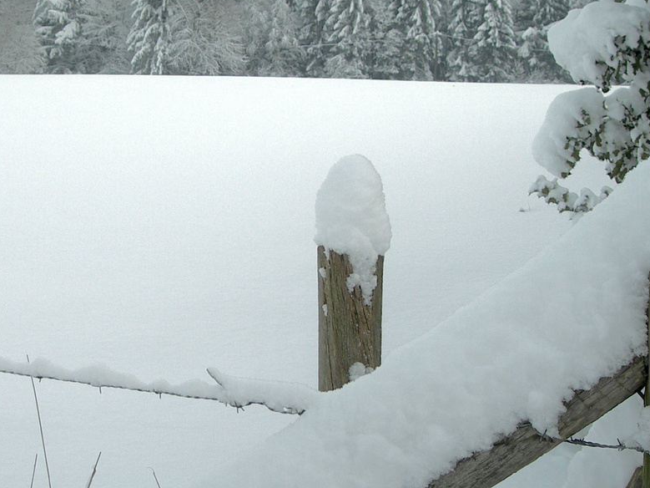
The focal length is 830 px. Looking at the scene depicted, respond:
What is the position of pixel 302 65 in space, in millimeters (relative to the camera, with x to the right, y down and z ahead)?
(-1489, -11532, 53619)

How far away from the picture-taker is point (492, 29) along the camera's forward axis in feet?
176

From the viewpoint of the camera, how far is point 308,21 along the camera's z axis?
54182mm

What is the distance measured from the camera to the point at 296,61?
5319cm

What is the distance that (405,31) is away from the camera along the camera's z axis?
5437 centimetres

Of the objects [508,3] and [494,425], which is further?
[508,3]

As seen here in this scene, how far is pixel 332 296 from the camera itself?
1.87 m

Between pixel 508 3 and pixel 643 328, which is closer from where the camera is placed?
pixel 643 328

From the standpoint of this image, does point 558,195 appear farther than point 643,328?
Yes

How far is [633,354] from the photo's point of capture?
1.15m

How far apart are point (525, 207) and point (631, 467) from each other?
8.47 meters

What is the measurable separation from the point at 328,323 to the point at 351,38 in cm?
5204

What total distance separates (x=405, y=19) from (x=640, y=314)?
55288mm

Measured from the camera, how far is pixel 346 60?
173 feet

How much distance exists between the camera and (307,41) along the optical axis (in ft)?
177

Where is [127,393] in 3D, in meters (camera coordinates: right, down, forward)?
(-1.22, 0.92, 5.08)

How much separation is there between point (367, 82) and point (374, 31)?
28367mm

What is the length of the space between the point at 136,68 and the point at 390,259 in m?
44.5

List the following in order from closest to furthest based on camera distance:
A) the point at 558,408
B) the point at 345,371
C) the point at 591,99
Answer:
the point at 558,408 → the point at 345,371 → the point at 591,99

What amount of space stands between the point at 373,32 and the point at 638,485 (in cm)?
5384

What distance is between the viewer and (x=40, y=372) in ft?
5.18

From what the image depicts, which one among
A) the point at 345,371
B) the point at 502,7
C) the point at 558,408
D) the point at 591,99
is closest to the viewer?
the point at 558,408

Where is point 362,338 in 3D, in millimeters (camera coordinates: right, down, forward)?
(79, 206, 1867)
